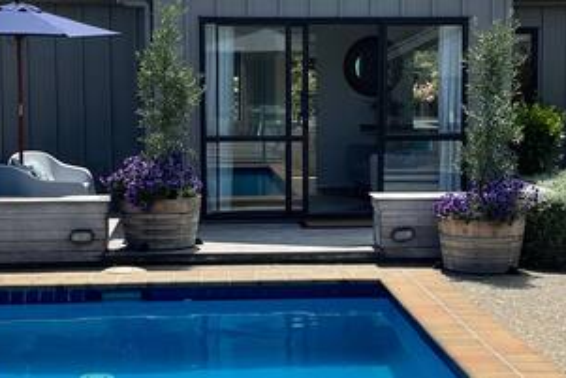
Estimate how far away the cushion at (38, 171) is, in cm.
966.4
